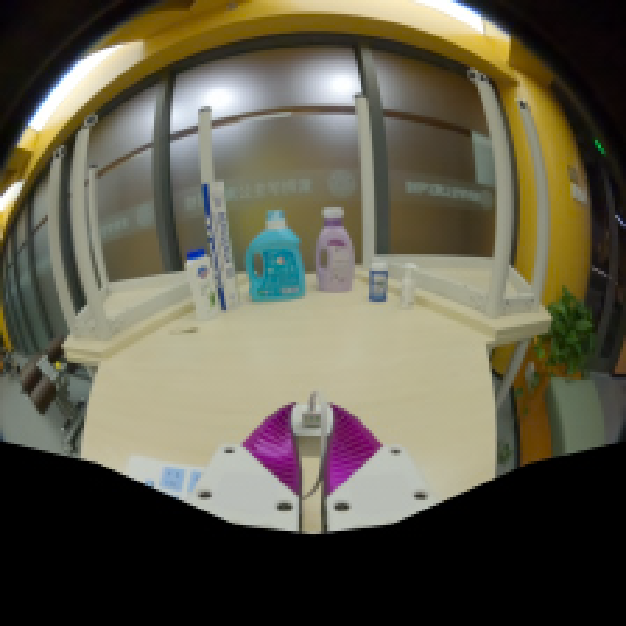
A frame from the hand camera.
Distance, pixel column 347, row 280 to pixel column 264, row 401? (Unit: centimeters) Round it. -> I get 51 cm.
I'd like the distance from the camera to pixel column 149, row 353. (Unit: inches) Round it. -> Maybe 20 in.
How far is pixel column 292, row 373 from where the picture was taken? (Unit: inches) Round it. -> Close to 18 in.
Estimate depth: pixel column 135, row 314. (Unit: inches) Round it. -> I'd estimate 24 in.
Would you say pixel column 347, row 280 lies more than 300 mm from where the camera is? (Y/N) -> Y.
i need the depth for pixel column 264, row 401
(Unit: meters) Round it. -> Depth: 0.38 m.
